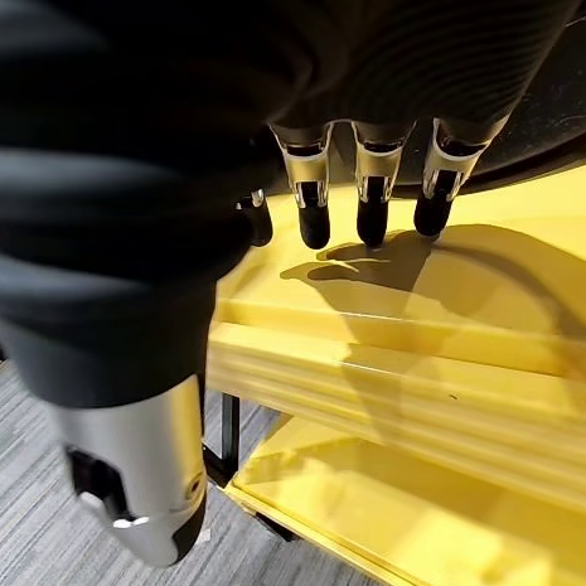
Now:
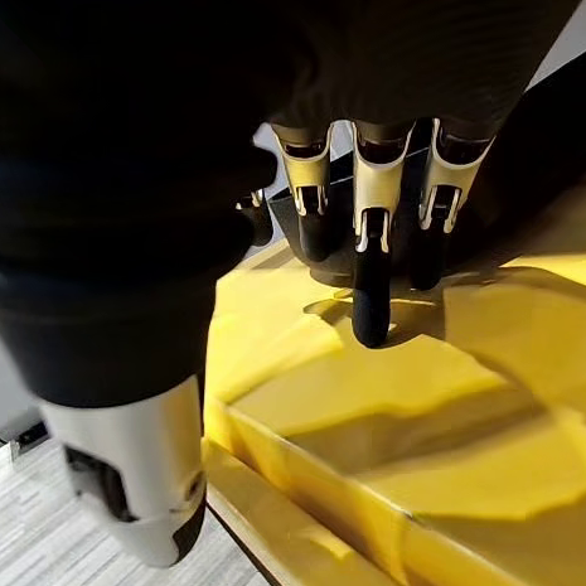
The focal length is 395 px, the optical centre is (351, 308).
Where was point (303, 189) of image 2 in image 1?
on the gripper
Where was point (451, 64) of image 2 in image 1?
on the gripper
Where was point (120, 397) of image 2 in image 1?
on the gripper
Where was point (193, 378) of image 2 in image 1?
on the gripper
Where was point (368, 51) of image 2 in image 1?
on the gripper
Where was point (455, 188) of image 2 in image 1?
on the gripper
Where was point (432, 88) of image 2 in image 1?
on the gripper
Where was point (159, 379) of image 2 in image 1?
on the gripper
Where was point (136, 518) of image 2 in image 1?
on the gripper
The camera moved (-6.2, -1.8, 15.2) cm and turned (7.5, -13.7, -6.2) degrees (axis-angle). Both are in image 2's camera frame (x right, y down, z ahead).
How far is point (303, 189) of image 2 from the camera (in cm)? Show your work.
In image 1: it moves with the camera, so can't triangulate
Estimated depth: about 14.8 cm
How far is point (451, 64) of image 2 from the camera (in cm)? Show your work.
In image 1: it moves with the camera, so can't triangulate
Estimated depth: about 6.9 cm
